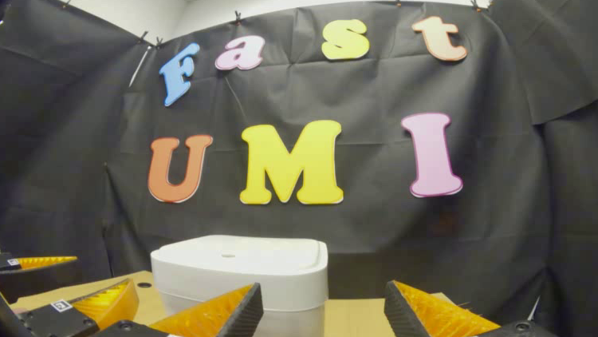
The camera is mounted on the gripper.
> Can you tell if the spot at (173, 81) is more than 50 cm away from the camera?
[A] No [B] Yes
[B] Yes
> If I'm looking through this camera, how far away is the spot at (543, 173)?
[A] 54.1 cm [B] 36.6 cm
[A] 54.1 cm
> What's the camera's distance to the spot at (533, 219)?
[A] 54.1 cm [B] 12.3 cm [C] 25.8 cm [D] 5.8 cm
[A] 54.1 cm
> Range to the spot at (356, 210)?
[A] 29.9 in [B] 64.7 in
[A] 29.9 in
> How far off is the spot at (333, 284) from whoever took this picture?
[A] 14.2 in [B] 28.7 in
[B] 28.7 in
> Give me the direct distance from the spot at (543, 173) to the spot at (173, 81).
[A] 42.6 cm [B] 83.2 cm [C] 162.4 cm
[C] 162.4 cm
